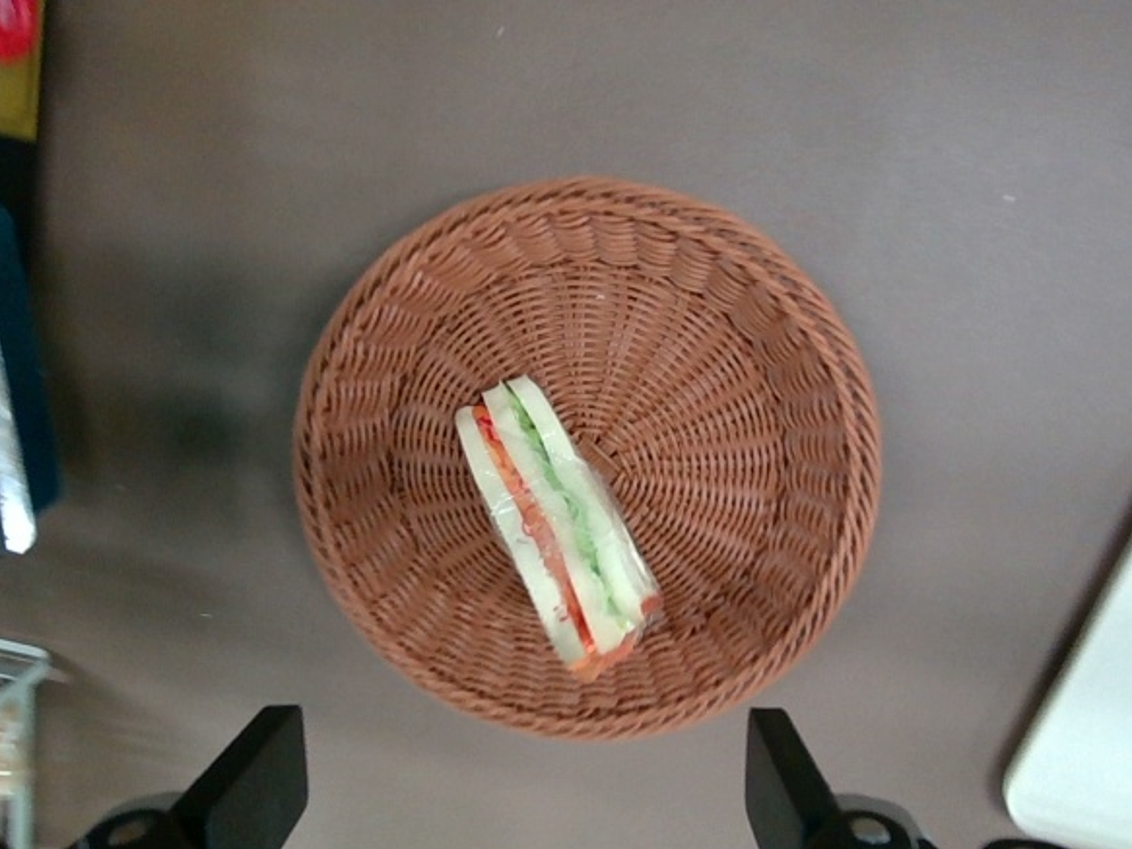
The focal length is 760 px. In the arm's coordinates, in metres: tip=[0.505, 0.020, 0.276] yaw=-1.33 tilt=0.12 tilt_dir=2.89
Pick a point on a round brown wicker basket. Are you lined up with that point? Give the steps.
Round brown wicker basket: at (777, 372)
Where the gripper would land: (584, 468)
Gap right in the image ≈ 0.096 m
Gap up in the image ≈ 0.040 m
Image right, in the arm's axes = (cos(yaw), sin(yaw)) = (cos(-1.33), sin(-1.33)) = (0.238, -0.971)
Image up, in the arm's axes = (-sin(yaw), cos(yaw)) = (0.971, 0.238)
Move = gap right × image right + gap up × image up = 0.096 × (0.238, -0.971) + 0.040 × (0.971, 0.238) = (0.062, -0.084) m
Goal = tip + move = (0.505, 0.020) + (0.062, -0.084) = (0.567, -0.064) m
Length of the move = √(0.062² + (-0.084)²) = 0.104 m
Lined up (within 0.02 m)? 0.104 ≥ 0.02, so no
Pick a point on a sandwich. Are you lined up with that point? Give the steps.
Sandwich: at (554, 515)
Where the gripper would land: (584, 468)
Gap right in the image ≈ -0.014 m
Gap up in the image ≈ -0.017 m
Image right, in the arm's axes = (cos(yaw), sin(yaw)) = (cos(-1.33), sin(-1.33)) = (0.238, -0.971)
Image up, in the arm's axes = (-sin(yaw), cos(yaw)) = (0.971, 0.238)
Move = gap right × image right + gap up × image up = -0.014 × (0.238, -0.971) + (-0.017) × (0.971, 0.238) = (-0.020, 0.010) m
Goal = tip + move = (0.505, 0.020) + (-0.020, 0.010) = (0.485, 0.030) m
Length of the move = √((-0.020)² + 0.010²) = 0.022 m
Lined up (within 0.02 m)? 0.022 ≥ 0.02, so no
